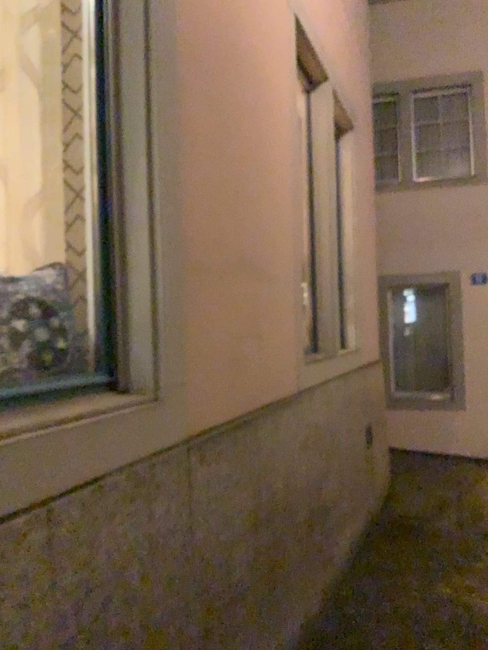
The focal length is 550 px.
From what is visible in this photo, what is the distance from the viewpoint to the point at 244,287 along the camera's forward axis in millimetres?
2311

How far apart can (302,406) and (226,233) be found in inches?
48.5

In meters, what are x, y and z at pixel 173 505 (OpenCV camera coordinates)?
(-0.20, 0.54, 1.59)

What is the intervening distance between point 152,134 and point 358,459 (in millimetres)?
3743

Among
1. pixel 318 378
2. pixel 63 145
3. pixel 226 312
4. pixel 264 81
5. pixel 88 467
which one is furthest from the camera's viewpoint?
pixel 318 378

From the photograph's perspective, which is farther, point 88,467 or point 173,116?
point 173,116

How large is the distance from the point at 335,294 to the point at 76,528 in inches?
126

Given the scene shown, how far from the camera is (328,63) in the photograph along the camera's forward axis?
13.9 feet

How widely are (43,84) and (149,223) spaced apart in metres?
0.65

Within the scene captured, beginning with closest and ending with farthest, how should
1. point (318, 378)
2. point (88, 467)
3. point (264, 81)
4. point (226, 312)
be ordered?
point (88, 467) → point (226, 312) → point (264, 81) → point (318, 378)

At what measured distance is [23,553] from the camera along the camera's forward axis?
1.03 metres

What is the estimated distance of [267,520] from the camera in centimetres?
233

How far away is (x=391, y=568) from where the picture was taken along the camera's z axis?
147 inches

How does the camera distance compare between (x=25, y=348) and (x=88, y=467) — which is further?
(x=25, y=348)

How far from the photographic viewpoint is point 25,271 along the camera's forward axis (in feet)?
5.66

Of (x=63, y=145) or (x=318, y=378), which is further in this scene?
(x=318, y=378)

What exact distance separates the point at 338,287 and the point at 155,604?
10.2 ft

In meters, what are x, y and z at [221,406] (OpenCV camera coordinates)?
(-0.08, 0.33, 2.02)

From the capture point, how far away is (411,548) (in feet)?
13.7

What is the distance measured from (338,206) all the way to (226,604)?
3161mm

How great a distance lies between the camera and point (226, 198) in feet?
7.09

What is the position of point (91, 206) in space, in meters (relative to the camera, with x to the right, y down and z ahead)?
(-0.45, -0.33, 1.63)

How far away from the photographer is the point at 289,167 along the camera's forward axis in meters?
3.07
